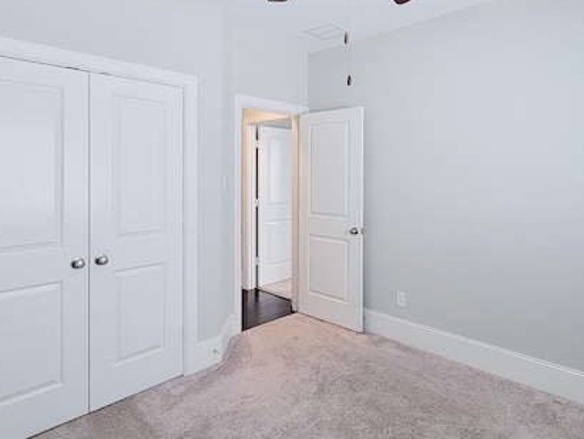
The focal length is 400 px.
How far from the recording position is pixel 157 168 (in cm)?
269

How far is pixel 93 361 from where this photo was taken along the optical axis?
253cm

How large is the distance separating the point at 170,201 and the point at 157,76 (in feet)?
2.76

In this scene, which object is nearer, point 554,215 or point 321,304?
point 554,215

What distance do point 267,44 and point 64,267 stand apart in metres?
2.48

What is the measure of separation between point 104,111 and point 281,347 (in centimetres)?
223

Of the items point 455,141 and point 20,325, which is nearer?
point 20,325

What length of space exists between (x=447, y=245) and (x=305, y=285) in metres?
1.53

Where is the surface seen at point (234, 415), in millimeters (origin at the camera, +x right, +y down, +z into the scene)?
(-334, 1122, 2498)

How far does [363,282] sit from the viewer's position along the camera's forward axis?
3801 millimetres

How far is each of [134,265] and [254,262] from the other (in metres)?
2.57

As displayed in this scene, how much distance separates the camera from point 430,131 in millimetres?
3207

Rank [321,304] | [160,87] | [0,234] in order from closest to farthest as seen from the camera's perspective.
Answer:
[0,234] → [160,87] → [321,304]

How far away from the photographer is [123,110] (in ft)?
8.14

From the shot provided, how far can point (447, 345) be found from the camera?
10.7 ft

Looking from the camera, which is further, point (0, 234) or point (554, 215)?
point (554, 215)

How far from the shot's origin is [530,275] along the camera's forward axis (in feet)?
9.19

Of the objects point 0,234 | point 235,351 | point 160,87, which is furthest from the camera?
point 235,351

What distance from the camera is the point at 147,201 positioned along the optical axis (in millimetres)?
2668

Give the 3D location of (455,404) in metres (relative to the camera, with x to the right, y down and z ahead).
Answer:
(1.02, 1.13, 2.64)

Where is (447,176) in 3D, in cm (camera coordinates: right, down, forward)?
(123, -36, 315)

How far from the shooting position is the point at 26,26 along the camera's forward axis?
208cm

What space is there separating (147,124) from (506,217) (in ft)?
8.41
